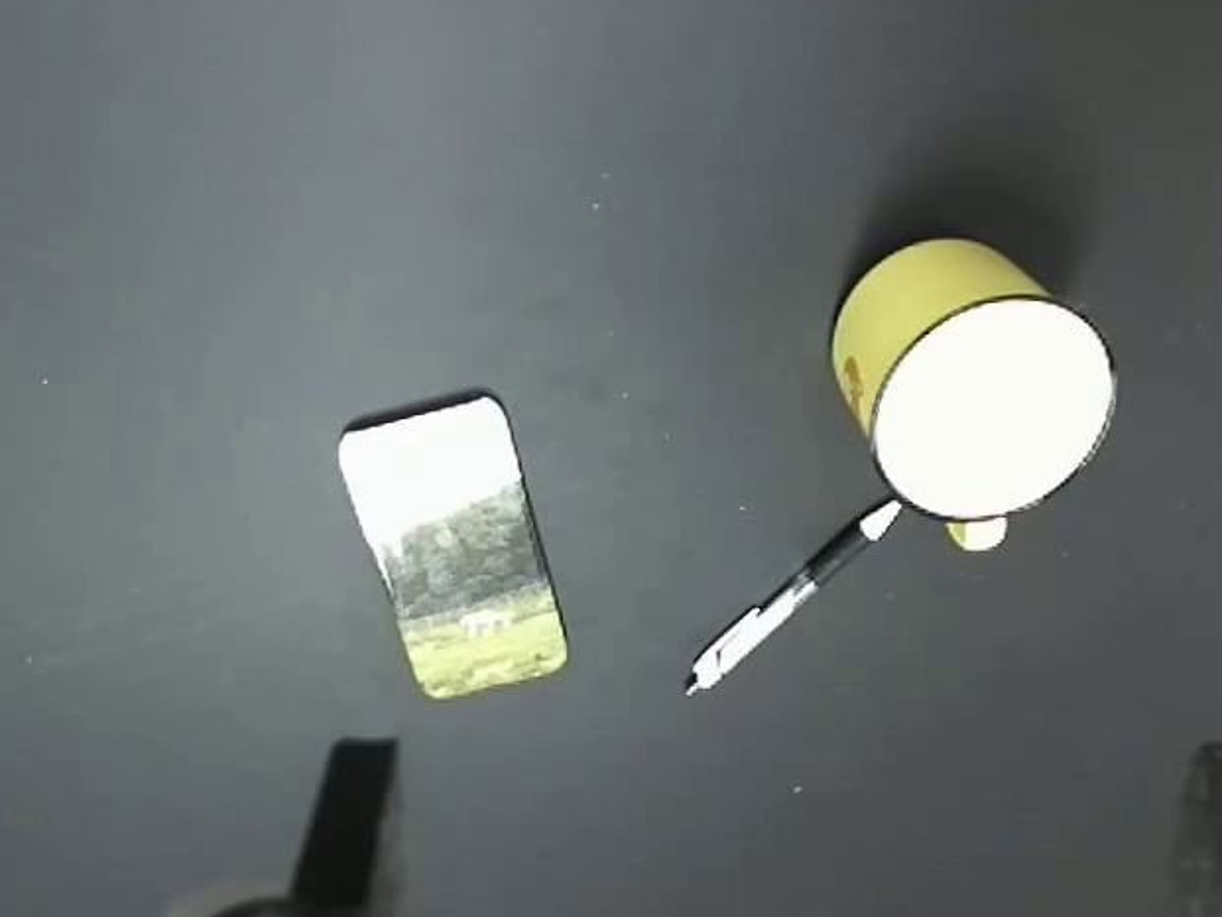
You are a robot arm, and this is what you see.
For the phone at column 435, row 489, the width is 7cm.
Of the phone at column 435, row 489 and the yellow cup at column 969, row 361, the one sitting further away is the phone.
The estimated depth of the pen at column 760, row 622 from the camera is 71cm.
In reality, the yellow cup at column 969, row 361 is 12cm wide.
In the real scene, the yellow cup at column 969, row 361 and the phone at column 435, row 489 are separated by 24cm, point to point.
